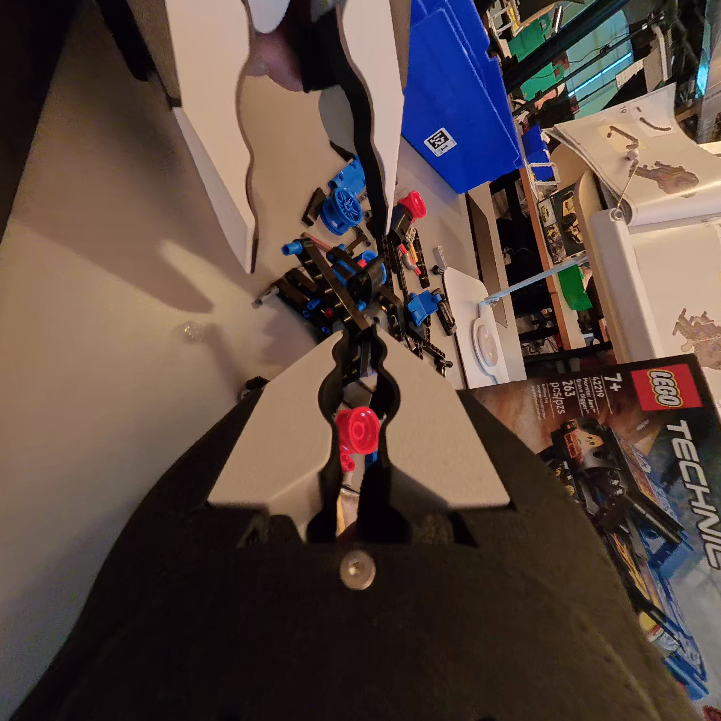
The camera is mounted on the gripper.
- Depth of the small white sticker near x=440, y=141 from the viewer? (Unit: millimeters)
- About 410 mm.
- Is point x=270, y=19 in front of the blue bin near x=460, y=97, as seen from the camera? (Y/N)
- Y.
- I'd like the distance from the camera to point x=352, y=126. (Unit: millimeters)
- About 157 mm.
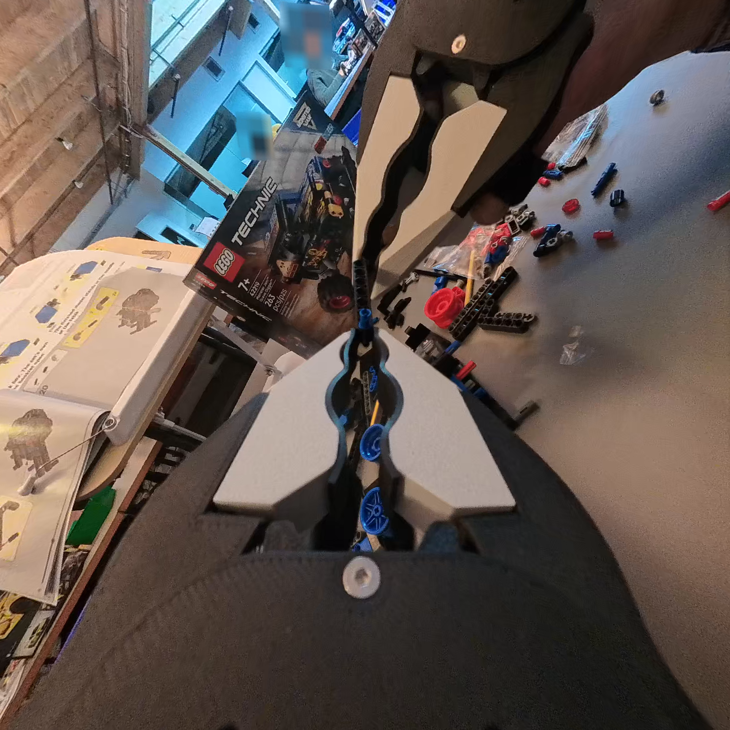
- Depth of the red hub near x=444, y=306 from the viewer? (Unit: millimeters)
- About 273 mm.
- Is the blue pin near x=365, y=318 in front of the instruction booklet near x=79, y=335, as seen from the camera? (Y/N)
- Y.
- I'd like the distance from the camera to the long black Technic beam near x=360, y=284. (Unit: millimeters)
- About 152 mm.
